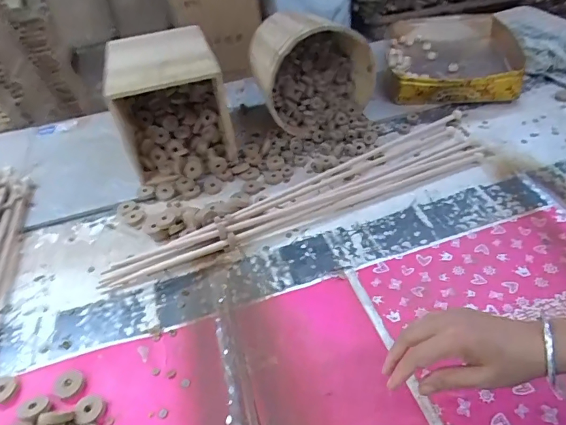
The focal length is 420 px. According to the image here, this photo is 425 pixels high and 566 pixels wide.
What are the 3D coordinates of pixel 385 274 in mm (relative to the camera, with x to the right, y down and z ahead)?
(149, 91, 610)

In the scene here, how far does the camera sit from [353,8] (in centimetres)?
261.8

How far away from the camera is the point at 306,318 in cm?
56.8

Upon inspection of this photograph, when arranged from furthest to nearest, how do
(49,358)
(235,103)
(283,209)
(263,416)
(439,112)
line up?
(235,103) > (439,112) > (283,209) > (49,358) > (263,416)

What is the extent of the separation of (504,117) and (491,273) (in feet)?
1.35

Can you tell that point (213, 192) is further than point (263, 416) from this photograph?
Yes

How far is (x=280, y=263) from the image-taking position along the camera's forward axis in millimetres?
654

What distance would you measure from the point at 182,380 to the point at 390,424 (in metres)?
0.25

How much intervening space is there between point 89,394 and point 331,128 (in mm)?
642

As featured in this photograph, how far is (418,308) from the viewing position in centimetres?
56.4

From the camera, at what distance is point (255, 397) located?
1.638ft

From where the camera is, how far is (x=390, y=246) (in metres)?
0.65

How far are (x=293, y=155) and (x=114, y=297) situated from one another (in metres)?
0.43

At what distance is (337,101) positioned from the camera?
88.8cm

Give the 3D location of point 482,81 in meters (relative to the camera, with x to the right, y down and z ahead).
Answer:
(0.400, -0.264, 0.843)

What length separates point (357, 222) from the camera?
2.268ft

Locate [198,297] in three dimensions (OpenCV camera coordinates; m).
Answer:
(-0.126, 0.127, 0.621)

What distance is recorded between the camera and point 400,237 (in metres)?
0.66

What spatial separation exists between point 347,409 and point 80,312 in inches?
16.18

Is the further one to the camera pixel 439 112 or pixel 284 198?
pixel 439 112

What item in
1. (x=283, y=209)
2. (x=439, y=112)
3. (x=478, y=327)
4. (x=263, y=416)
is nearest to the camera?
(x=478, y=327)

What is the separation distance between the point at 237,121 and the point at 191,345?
60.6cm

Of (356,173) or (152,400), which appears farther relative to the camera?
(356,173)
